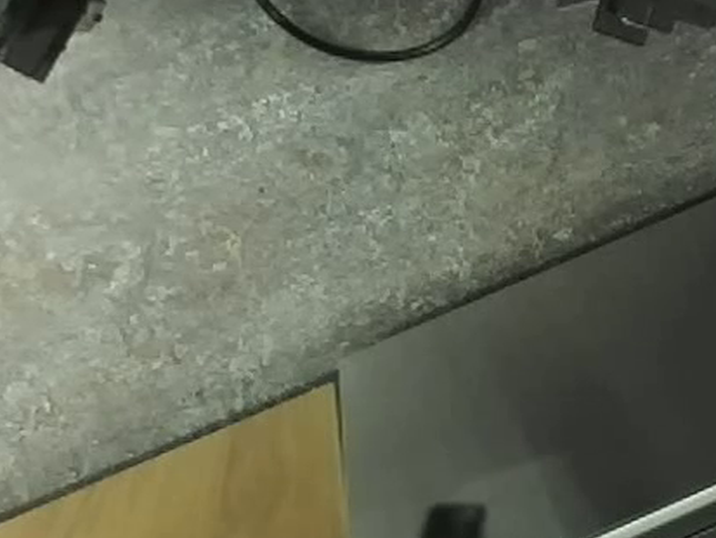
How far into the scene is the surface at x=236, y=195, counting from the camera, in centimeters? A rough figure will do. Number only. 119
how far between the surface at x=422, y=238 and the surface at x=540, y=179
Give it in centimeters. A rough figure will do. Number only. 12
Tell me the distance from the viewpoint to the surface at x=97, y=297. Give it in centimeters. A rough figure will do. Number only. 120
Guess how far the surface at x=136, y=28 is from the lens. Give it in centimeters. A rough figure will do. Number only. 116
